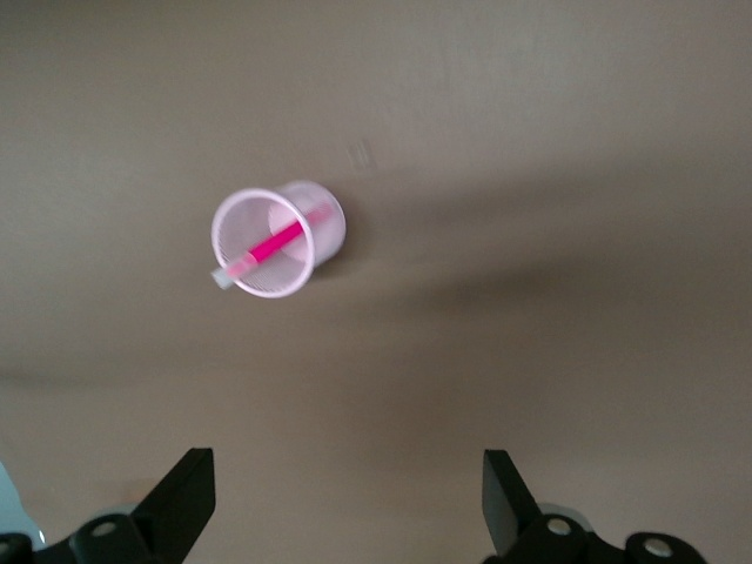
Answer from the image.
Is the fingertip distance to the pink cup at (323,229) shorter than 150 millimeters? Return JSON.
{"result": false}
